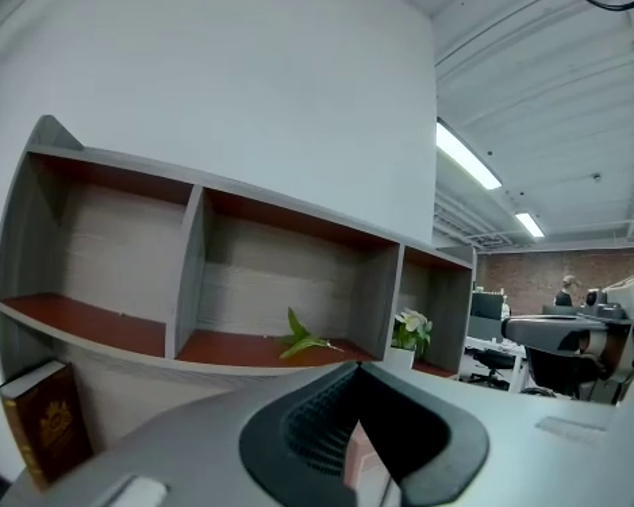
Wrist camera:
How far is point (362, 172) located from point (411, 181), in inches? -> ~6.7 in.
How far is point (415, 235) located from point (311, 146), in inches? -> ~13.9 in.
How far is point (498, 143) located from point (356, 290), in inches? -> ~96.2 in.
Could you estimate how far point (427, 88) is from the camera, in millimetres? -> ~605 mm.
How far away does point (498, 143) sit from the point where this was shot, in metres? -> ~1.499 m.
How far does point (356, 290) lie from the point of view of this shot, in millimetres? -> ~422 mm.
